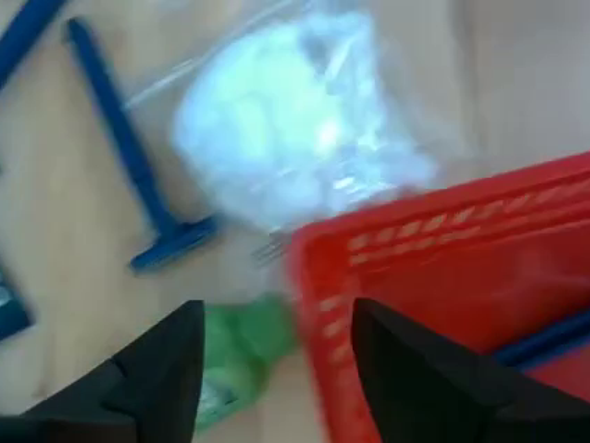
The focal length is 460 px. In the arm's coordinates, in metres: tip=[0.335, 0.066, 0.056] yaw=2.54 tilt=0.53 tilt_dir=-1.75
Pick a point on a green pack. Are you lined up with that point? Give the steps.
Green pack: at (235, 353)
Spot straight below the gripper: (308, 318)
Gap right in the picture ≈ -0.025 m
Gap up in the picture ≈ -0.012 m
Picture right, in the arm's axes = (cos(yaw), sin(yaw)) = (cos(2.54), sin(2.54)) = (-0.824, 0.566)
Picture up, in the arm's axes = (-sin(yaw), cos(yaw)) = (-0.566, -0.824)
Move = gap right × picture right + gap up × picture up = -0.025 × (-0.824, 0.566) + (-0.012) × (-0.566, -0.824) = (0.027, -0.004) m
New position = tip + move = (0.335, 0.066) + (0.027, -0.004) = (0.362, 0.062) m
Distance to move = √(0.027² + (-0.004)²) = 0.027 m
Lined up (within 0.02 m)? 0.027 ≥ 0.02, so no
